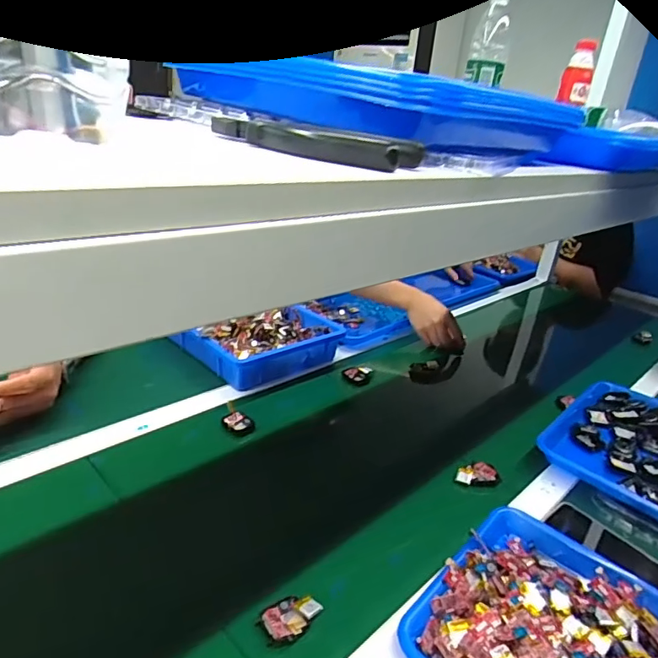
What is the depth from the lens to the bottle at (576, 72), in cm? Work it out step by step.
Opposite edges: (587, 38), (570, 104)
True span across the view ≈ 14.5 cm
Span in pixels = √((587 - 570)² + (104 - 38)²) = 68 px
Focal length ≈ 510 px
Distance from the camera = focal length · true span / span in pixels = 510 · 14.5 / 68 = 108.8 cm
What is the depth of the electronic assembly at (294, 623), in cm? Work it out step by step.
Opposite edges: (266, 637), (319, 602)
True span across the view ≈ 5.9 cm
Span in pixels = √((319 - 266)² + (637 - 602)²) = 64 px
Distance from the camera = focal length · true span / span in pixels = 510 · 5.9 / 64 = 47.0 cm
